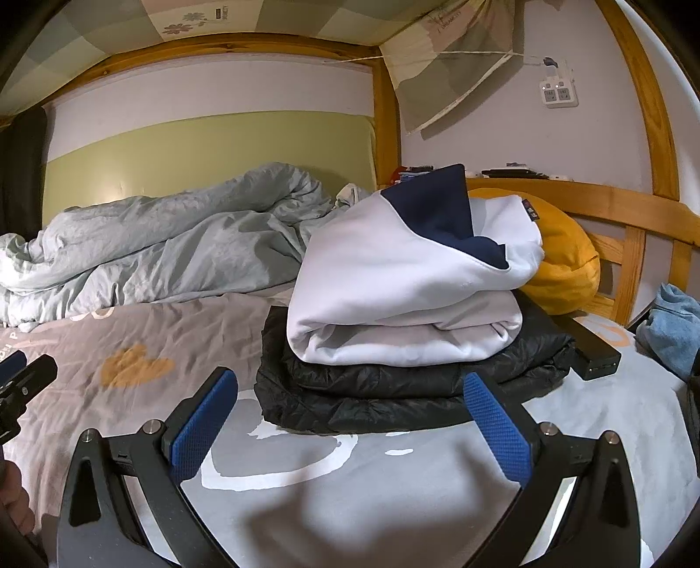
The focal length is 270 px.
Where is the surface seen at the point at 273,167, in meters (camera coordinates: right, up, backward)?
(-0.233, 0.384, -0.750)

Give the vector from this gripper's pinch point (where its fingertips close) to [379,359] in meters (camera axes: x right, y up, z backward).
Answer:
(0.021, -0.013, -0.057)

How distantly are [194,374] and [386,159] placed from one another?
106.9cm

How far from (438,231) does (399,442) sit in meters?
0.16

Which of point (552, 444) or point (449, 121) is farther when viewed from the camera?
point (449, 121)

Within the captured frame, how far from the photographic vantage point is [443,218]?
207mm

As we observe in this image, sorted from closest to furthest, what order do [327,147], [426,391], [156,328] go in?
1. [426,391]
2. [156,328]
3. [327,147]

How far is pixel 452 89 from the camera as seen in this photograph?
59.3 cm

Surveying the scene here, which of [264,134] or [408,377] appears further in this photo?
[264,134]

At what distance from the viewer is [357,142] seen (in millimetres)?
1007

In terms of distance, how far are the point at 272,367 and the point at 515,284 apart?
0.614 feet

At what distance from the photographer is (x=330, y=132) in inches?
37.24

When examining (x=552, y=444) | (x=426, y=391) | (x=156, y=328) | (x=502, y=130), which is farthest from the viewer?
(x=502, y=130)

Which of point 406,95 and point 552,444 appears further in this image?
point 406,95

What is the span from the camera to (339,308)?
0.555 ft

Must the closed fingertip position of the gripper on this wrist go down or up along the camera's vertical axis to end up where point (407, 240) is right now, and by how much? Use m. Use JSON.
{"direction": "up", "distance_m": 0.069}

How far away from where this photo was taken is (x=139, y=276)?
44.3 cm

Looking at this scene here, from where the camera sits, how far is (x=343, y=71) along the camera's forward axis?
0.88m

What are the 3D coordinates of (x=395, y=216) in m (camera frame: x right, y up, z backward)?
(0.034, 0.054, -0.189)

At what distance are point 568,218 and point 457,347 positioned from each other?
32.6cm

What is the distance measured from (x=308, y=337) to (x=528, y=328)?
0.575 feet

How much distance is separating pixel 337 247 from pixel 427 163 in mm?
900

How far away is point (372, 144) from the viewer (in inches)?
40.85

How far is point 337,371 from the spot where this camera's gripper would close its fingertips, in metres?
0.06

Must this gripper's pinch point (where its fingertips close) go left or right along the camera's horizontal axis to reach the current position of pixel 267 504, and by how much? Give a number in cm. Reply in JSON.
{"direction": "left", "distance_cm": 5.3}

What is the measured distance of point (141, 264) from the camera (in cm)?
45.4

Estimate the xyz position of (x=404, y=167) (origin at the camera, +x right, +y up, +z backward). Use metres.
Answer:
(0.233, 0.513, -1.021)
